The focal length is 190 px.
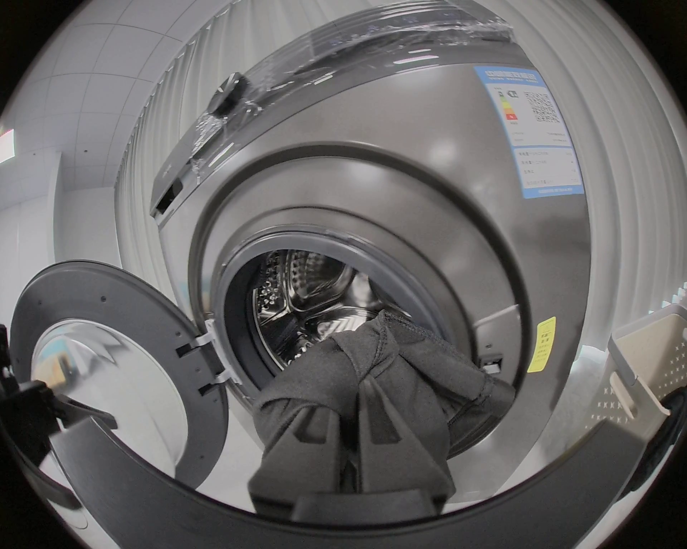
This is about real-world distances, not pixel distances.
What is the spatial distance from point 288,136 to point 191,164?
159mm

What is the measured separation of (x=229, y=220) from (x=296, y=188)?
0.102 metres

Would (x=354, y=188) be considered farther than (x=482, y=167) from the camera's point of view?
Yes

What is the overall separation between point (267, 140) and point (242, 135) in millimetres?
38

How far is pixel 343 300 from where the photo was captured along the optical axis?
490 mm

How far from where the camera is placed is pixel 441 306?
0.138 m

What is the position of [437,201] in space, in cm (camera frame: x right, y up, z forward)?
(6.5, 5.1, 11.8)

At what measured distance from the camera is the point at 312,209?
157mm

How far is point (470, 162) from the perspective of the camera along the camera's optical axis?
0.326 ft

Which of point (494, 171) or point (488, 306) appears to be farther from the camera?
point (488, 306)

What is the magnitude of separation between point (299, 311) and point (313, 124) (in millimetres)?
504

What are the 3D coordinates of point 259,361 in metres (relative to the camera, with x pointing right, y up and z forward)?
(-0.154, -0.160, 0.303)

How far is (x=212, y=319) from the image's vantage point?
0.267 m

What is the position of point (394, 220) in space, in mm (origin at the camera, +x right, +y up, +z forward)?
(38, 40, 135)

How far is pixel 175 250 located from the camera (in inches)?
9.84

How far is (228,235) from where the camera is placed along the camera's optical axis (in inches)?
7.99

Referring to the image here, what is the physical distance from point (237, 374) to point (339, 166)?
1.159ft

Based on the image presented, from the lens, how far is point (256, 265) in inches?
9.69

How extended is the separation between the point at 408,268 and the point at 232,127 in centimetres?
22.7

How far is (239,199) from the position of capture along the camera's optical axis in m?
0.181

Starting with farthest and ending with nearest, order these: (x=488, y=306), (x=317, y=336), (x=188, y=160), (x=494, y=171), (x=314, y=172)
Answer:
(x=317, y=336), (x=188, y=160), (x=314, y=172), (x=488, y=306), (x=494, y=171)

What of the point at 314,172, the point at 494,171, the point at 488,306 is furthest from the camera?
the point at 314,172
